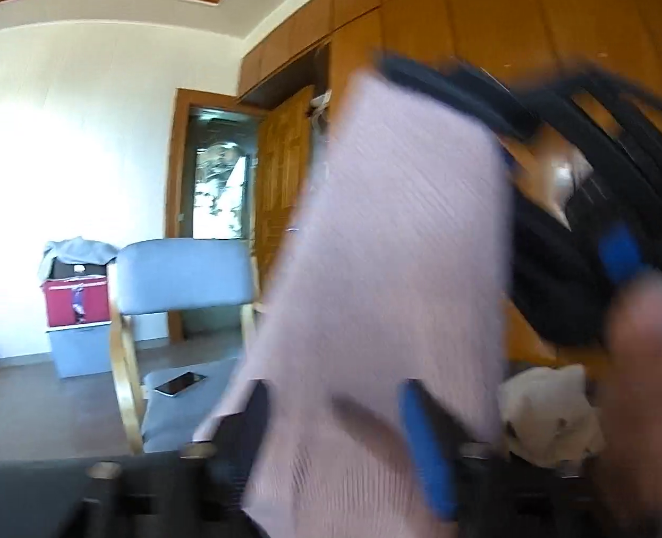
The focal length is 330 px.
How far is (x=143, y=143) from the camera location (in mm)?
2089

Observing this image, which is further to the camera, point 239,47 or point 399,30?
point 239,47

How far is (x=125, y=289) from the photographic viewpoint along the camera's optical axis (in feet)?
2.914

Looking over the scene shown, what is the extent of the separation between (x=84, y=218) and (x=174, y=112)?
3.504ft

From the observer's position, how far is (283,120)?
2.316 metres

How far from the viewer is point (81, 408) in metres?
1.262

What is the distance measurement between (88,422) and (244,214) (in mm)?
2276

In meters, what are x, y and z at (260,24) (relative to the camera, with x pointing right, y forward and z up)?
(-0.614, 2.238, 2.159)

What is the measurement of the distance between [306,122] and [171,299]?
158.3 cm

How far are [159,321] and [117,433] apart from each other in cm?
129.6

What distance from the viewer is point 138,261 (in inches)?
35.73

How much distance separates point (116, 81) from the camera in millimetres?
1841

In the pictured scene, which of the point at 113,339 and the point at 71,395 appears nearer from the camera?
the point at 113,339

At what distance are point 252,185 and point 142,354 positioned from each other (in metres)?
1.756

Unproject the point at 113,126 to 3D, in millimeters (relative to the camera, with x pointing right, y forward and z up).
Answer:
(-1626, 1910, 1121)

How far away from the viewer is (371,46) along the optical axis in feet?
4.400

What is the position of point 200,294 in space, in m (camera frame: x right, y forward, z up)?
(-0.423, 1.000, -0.075)

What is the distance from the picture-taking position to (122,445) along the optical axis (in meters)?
1.059

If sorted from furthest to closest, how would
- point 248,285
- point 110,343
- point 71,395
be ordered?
point 71,395 → point 248,285 → point 110,343

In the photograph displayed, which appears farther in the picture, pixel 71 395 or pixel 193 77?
pixel 193 77

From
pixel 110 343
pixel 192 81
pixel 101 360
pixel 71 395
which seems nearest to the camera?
pixel 110 343

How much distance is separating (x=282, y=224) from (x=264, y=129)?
3.096 ft

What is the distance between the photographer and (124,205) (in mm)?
2057
